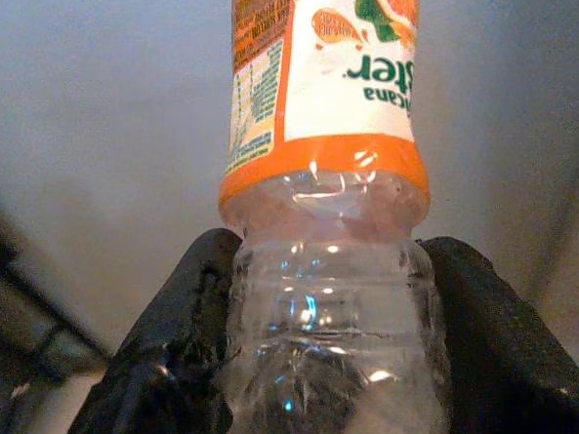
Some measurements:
Tell me the distance from the viewpoint to pixel [273, 174].
Answer: 7.3 centimeters
Point to the bottle.
Answer: [323, 210]
